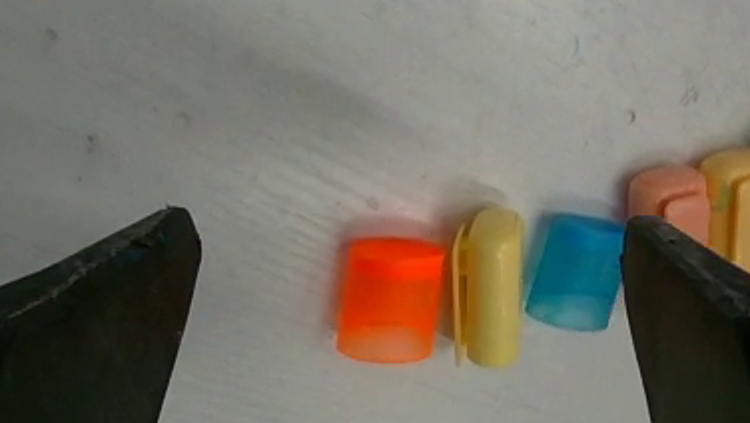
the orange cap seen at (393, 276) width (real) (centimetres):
2.6
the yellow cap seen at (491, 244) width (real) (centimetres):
1.8
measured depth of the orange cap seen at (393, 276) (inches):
8.1
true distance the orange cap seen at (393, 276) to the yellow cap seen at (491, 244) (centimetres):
2.7
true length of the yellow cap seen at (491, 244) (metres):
0.043
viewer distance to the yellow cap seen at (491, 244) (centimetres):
20.6
